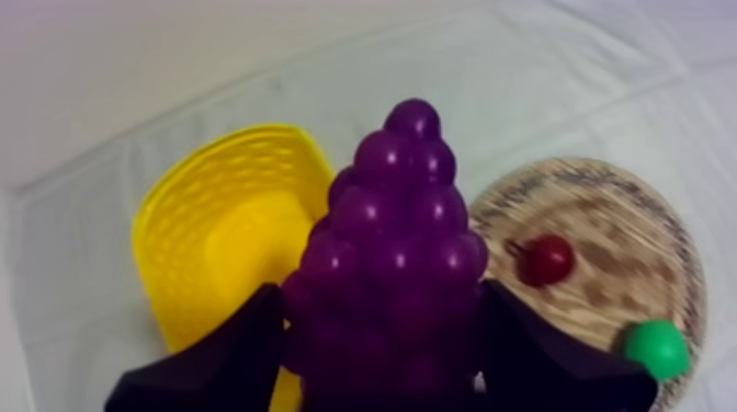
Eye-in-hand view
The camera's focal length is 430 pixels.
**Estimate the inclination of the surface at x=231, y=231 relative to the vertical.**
approximately 84 degrees

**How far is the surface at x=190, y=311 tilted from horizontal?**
approximately 80 degrees

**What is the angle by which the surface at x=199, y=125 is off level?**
approximately 0 degrees

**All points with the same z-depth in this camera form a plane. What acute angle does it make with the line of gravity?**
approximately 71 degrees

